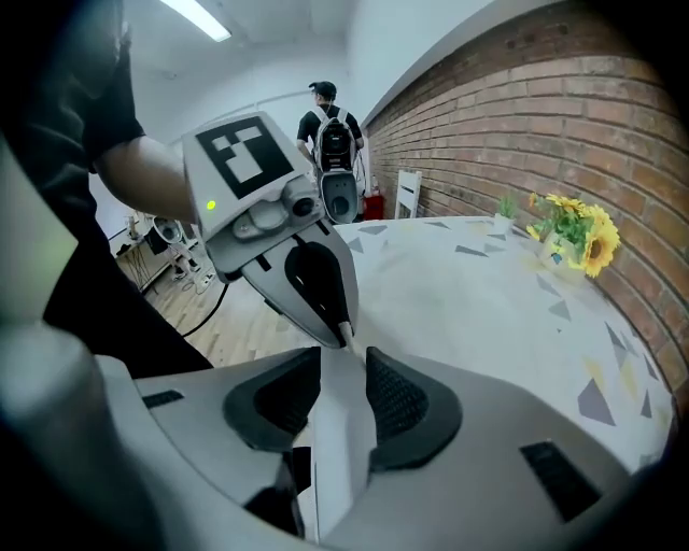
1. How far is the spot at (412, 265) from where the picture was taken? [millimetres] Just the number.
276
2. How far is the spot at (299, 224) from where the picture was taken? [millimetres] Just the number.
140
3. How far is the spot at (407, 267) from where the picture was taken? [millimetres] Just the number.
273
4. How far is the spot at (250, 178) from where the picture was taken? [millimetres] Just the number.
103
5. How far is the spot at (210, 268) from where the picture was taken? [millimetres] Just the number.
1888
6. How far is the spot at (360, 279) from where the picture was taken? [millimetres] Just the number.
259
